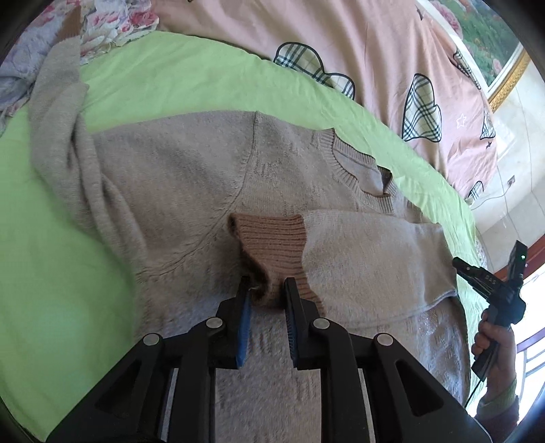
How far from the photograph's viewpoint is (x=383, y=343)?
0.202 feet

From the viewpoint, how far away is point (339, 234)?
18.5 centimetres

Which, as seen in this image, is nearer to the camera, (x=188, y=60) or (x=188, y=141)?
(x=188, y=141)

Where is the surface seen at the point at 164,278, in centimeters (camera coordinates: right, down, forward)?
(-6.0, 2.9, 10.8)

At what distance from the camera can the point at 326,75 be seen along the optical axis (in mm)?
342

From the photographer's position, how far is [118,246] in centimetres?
10.5

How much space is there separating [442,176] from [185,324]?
2.683 ft

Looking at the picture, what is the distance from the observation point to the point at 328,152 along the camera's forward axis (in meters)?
0.254

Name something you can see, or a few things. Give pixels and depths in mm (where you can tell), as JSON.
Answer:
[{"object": "green sheet", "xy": [51, 273]}, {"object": "beige sweater", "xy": [177, 170], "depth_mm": 150}, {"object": "brown cuff", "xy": [273, 245], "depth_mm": 136}]

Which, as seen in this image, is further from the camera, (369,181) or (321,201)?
(369,181)

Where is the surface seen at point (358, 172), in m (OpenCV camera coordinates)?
(0.130, -0.081, 0.279)

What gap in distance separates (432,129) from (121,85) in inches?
26.85

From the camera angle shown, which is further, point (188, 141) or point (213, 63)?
point (213, 63)

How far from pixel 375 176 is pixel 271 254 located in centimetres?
25.5

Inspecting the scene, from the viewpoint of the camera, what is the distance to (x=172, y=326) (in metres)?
0.098

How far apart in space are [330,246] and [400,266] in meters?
0.119

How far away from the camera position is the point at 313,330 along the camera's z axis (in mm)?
74

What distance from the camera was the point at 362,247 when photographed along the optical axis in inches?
7.61
